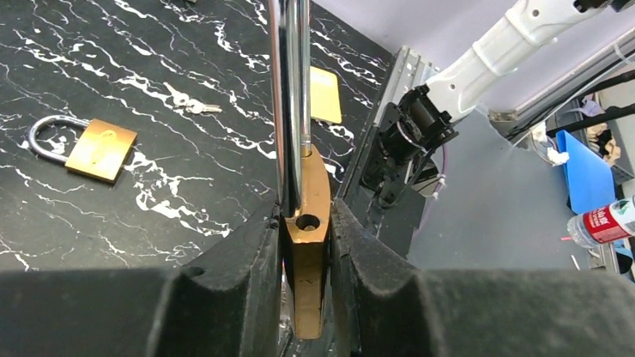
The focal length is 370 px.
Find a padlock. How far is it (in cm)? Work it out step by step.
Pixel: (95, 160)
Edges: (31, 127), (125, 158)
Span in pixels = sqrt((125 - 31)**2 + (158 - 127)**2) = 99 px
Physical span ~ 10.1 cm
Depth = focal length * physical span / span in pixels = 370 * 10.1 / 99 = 37.7 cm
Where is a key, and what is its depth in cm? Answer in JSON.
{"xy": [196, 107], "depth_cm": 50.6}
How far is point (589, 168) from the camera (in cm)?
85.3
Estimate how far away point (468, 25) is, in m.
0.722
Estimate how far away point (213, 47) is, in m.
0.575
